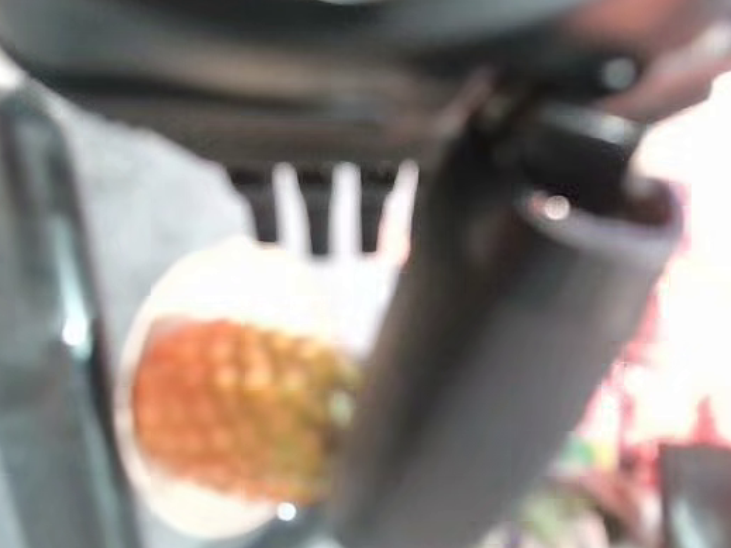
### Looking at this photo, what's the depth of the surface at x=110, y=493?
17.3 centimeters.

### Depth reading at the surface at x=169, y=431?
16.8 centimeters.

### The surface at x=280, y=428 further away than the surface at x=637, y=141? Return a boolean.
True

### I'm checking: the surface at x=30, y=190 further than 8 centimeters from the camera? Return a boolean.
True

